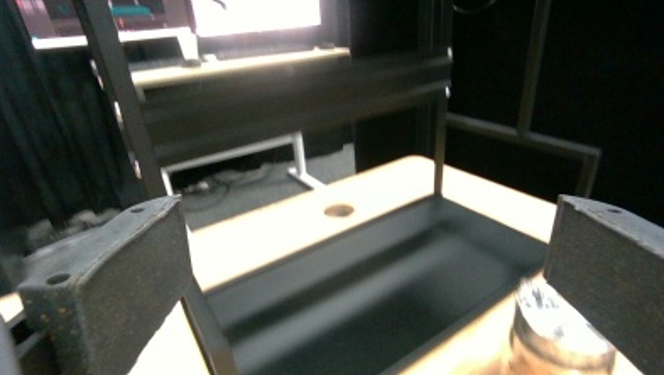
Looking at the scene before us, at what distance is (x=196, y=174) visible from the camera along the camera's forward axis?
246.0cm

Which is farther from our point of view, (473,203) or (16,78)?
(16,78)

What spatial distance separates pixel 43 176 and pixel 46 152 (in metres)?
0.125

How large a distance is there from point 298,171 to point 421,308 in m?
2.271

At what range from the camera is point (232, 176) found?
8.574ft

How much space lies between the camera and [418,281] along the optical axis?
0.293 meters

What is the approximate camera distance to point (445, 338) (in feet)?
0.805

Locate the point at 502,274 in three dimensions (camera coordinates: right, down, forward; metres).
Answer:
(0.137, 0.070, 0.295)

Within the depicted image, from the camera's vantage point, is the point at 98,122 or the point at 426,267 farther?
the point at 98,122

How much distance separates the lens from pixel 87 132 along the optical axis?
1.949m

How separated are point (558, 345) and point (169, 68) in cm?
176.5

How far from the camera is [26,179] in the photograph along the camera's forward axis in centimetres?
185.9

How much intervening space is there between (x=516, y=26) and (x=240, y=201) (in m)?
1.688

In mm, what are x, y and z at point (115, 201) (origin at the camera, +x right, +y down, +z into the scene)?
(-1285, 85, 2160)

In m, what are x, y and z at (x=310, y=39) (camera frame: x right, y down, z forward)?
(-0.135, -0.908, 2.248)

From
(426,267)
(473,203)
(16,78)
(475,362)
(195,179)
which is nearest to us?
(475,362)

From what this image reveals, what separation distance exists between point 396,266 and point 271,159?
2.485m

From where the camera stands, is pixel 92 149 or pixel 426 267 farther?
pixel 92 149

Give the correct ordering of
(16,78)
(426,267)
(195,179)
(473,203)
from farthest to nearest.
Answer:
(195,179)
(16,78)
(473,203)
(426,267)

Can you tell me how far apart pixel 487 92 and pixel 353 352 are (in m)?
1.316

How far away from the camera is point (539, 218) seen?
40.0cm

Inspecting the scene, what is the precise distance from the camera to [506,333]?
25.2 centimetres

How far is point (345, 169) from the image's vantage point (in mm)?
2644
